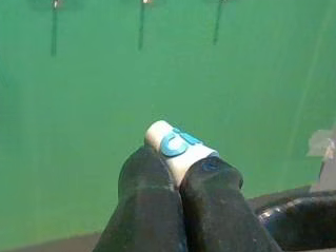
camera depth of the point at [326, 134]	67 cm
the point at [318, 207] distance from viewpoint	20 cm
the point at [70, 66] camera range	42 cm
estimated depth of the point at [32, 223]	49 cm
viewer distance to the point at [217, 106]	54 cm
sensor-to-point at [201, 26] distance	48 cm
depth at the point at [228, 183]	8 cm
